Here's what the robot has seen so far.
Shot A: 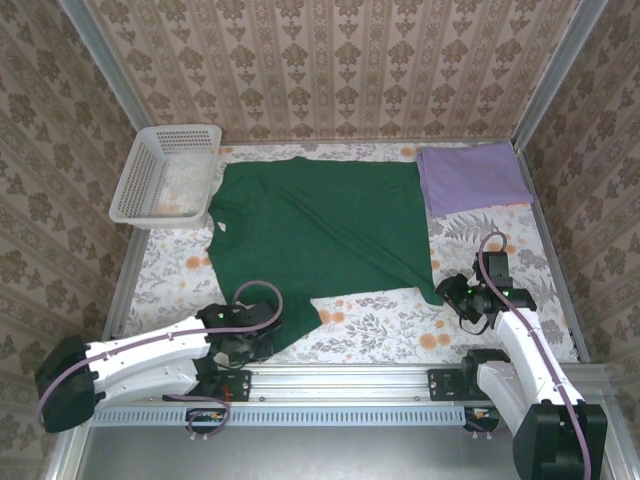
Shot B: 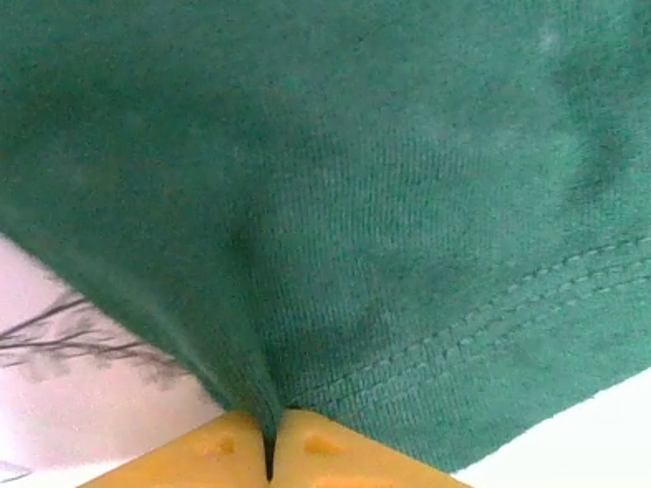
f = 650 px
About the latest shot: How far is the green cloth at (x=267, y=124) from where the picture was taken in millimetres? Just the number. 80
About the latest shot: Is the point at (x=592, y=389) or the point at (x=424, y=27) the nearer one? point at (x=424, y=27)
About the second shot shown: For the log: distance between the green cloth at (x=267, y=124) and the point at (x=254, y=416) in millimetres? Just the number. 39
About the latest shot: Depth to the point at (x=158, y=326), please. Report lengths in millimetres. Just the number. 87
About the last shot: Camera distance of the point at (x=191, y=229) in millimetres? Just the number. 82
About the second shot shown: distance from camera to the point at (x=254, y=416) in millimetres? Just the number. 89
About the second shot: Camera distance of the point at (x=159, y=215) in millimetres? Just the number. 81
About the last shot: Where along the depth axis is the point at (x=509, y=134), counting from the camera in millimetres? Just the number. 88
